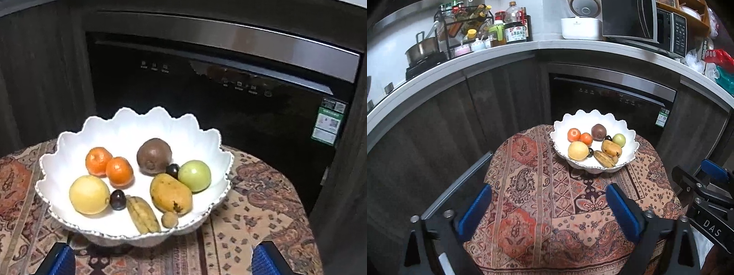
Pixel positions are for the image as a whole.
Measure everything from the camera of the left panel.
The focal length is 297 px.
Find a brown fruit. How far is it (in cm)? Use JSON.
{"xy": [154, 154], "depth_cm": 45.8}
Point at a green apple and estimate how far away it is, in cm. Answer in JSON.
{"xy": [194, 175], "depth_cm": 42.5}
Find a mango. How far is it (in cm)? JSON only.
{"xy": [171, 192], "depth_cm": 40.5}
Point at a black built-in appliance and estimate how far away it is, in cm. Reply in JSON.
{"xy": [220, 95], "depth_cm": 55.6}
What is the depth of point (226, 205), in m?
0.437
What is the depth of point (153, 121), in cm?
52.8
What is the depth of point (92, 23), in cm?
62.4
